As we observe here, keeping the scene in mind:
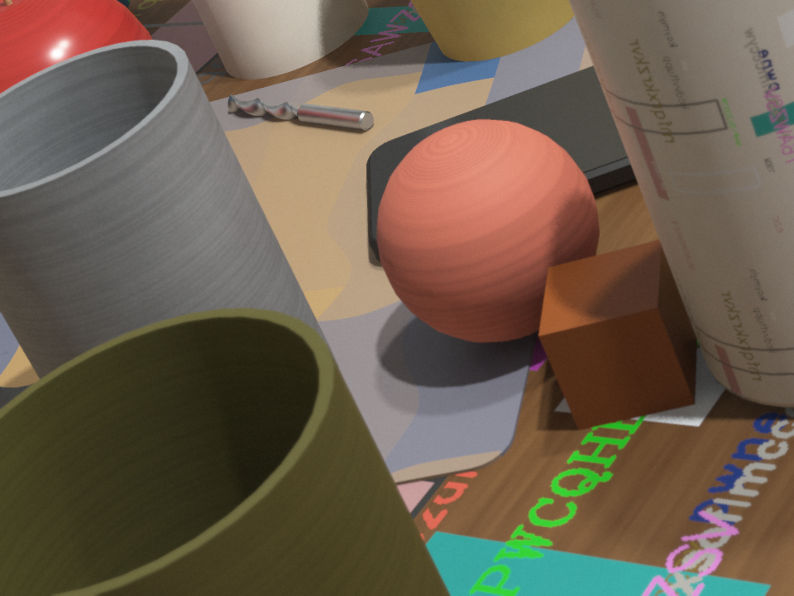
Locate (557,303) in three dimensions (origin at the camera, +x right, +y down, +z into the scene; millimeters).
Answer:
(40, 1, 514)

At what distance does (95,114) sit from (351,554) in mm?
223

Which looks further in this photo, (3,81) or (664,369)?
(3,81)

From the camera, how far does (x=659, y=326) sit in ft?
1.636

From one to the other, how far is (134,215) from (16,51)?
0.212m

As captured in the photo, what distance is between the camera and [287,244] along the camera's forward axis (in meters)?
0.660

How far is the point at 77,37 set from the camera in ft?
2.332

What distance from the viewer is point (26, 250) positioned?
0.519m

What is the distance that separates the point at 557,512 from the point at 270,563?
5.27 inches

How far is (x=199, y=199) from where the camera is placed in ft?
1.732

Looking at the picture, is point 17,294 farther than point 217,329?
Yes

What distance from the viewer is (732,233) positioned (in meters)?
0.463

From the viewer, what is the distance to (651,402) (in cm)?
51.2

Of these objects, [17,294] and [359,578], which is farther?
[17,294]

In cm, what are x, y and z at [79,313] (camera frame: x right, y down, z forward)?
(-8.0, 0.4, 52.7)

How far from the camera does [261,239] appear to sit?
0.551 m

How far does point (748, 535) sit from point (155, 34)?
0.465 m
